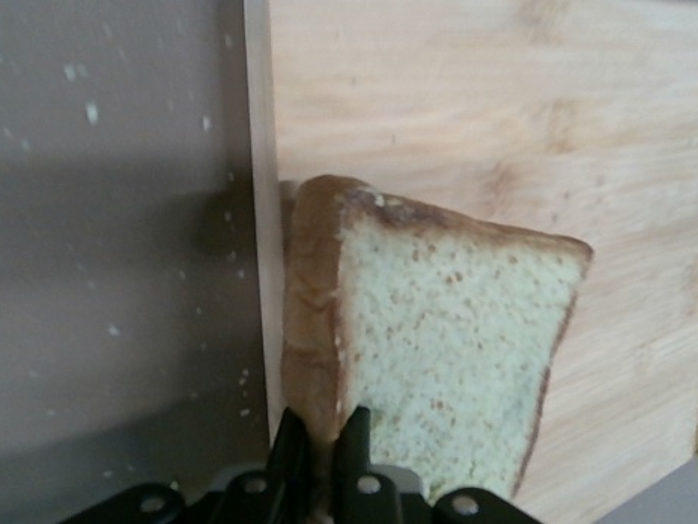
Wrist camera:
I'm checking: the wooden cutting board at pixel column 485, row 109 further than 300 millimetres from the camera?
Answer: no
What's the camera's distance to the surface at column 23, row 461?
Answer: roughly 155 millimetres
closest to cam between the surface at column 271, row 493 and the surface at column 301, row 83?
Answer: the surface at column 271, row 493
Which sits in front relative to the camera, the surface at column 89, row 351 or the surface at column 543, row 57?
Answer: the surface at column 89, row 351
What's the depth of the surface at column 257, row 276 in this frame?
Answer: roughly 174 millimetres
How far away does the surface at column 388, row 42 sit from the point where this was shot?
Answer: roughly 160 millimetres
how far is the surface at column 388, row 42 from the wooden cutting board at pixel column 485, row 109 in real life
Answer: roughly 42 millimetres
